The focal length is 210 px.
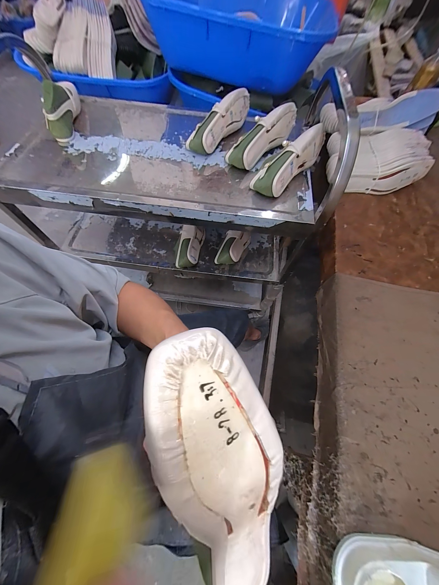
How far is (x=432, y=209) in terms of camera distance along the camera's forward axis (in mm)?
549

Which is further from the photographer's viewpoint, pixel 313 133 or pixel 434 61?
pixel 434 61

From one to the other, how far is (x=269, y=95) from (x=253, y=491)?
995 mm

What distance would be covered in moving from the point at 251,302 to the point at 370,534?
75.6cm

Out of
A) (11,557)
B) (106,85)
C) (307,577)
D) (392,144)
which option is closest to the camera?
(11,557)

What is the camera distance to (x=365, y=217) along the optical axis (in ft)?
1.73

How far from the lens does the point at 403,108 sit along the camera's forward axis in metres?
0.55

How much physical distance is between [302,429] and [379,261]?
2.556ft

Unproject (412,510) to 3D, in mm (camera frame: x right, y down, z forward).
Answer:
(273, 308, 293)

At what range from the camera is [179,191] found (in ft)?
1.69

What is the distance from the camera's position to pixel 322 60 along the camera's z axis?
1.14m

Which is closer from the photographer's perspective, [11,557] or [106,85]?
[11,557]

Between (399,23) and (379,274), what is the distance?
1.61 metres

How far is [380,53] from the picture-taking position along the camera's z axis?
0.97 metres

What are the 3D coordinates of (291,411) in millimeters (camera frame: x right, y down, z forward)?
(328, 545, 947)

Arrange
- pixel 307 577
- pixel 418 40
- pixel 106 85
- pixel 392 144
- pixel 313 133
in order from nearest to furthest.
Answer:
pixel 307 577 → pixel 313 133 → pixel 392 144 → pixel 106 85 → pixel 418 40

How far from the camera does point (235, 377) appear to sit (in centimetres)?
13.2

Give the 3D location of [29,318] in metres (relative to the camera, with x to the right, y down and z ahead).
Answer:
(-0.171, 0.024, 0.188)

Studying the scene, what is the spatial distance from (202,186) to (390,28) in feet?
5.18

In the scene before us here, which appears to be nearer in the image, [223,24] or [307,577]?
[307,577]

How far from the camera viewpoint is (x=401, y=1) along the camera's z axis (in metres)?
1.00

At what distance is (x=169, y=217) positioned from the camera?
20.22 inches

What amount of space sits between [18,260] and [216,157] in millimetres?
540
